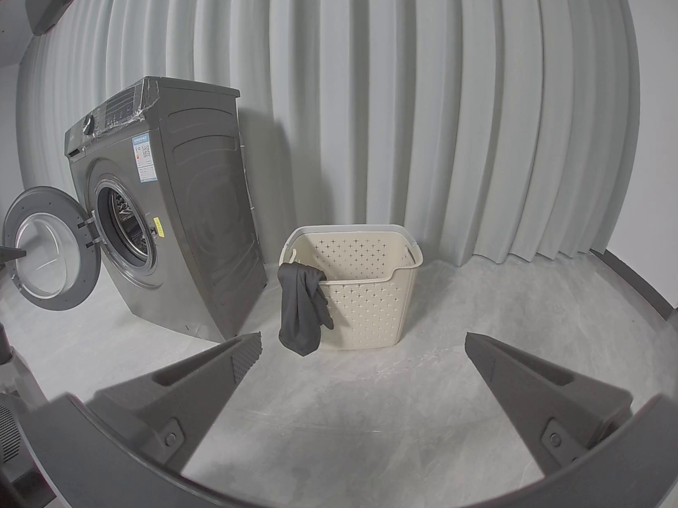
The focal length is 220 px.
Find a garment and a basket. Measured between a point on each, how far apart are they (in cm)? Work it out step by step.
Garment: pixel (300, 307), depth ≈ 48.1 cm
Basket: pixel (366, 283), depth ≈ 53.4 cm
Gap across the image ≈ 16.3 cm
Depth gap = 53.4 - 48.1 = 5.3 cm
Distance = √(gap across the image² + depth gap²) = √(16.3² + 5.3²) = 17.1 cm
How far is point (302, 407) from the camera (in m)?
0.483
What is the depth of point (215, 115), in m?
0.540
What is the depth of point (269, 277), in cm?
101.5
